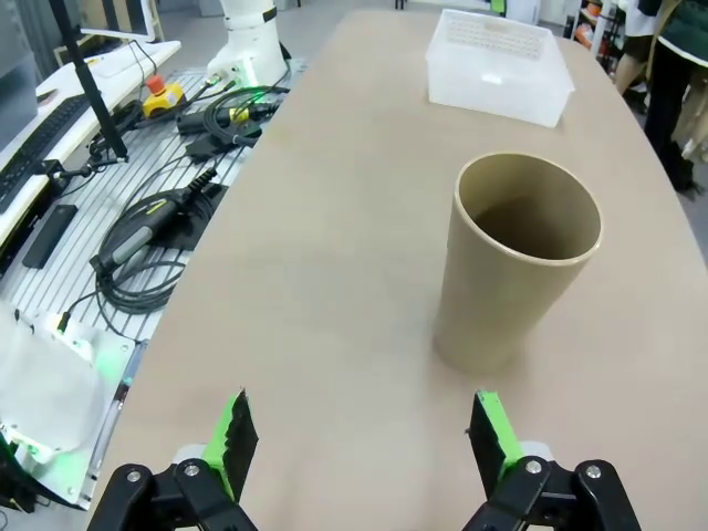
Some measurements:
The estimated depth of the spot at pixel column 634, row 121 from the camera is 21.2 in.
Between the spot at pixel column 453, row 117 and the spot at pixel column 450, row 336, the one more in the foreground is the spot at pixel column 450, row 336.
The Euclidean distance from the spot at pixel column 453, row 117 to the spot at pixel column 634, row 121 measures 13.7 in.
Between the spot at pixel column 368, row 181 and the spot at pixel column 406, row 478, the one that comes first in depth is the spot at pixel column 406, row 478.
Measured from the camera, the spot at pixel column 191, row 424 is 11.3 in away.
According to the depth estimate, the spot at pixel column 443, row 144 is 18.9 in from the camera.
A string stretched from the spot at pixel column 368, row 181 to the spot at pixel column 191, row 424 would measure 12.1 in.
